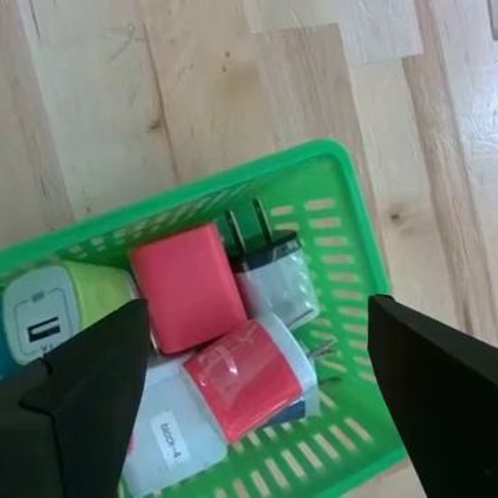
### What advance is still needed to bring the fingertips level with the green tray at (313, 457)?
approximately 46 mm

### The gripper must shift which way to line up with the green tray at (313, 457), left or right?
right

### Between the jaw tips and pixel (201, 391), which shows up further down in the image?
pixel (201, 391)

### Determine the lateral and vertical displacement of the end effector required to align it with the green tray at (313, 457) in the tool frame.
right: 25 mm, down: 90 mm

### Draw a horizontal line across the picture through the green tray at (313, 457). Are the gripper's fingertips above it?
yes

